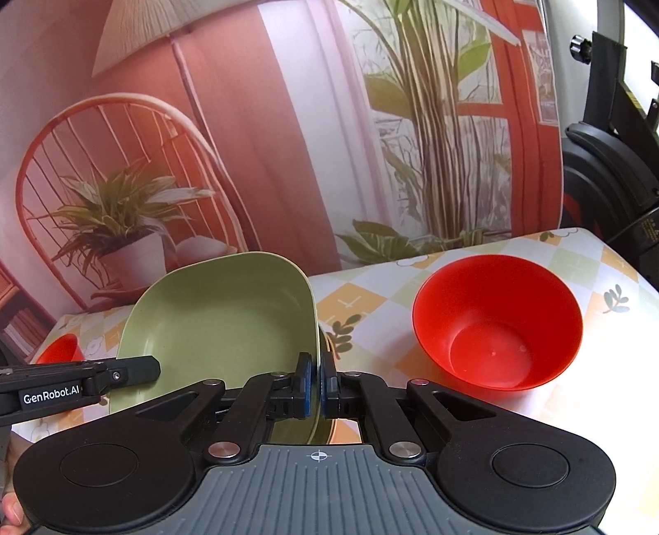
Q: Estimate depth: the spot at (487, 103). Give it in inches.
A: roughly 12.3in
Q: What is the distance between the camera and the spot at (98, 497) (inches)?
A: roughly 1.4in
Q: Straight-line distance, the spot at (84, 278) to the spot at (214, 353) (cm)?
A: roughly 48.6cm
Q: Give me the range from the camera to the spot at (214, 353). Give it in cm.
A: roughly 18.2cm
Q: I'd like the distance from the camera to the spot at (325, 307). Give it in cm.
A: roughly 30.1cm
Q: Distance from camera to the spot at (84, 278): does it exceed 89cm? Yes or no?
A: no
